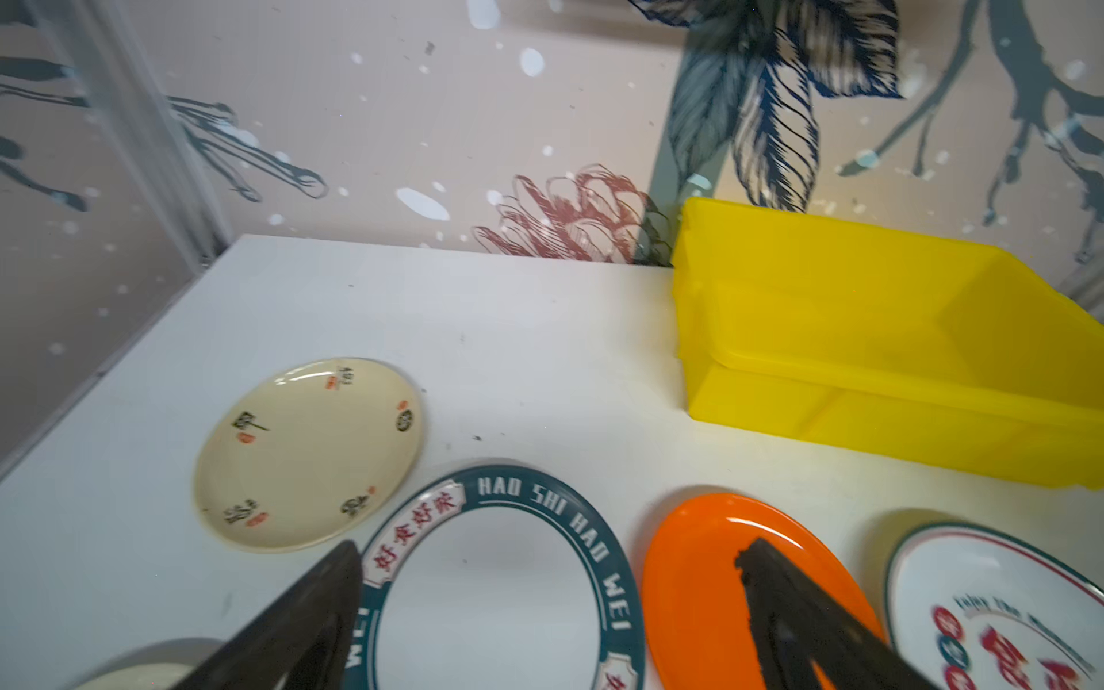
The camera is 11.4 inches above the work surface.
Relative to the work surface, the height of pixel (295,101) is 5.7 inches.
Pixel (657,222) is 2.0 inches above the work surface.
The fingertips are 7.4 inches off the work surface.
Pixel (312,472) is 0.0 inches above the work surface.
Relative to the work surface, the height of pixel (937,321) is 0.7 inches.
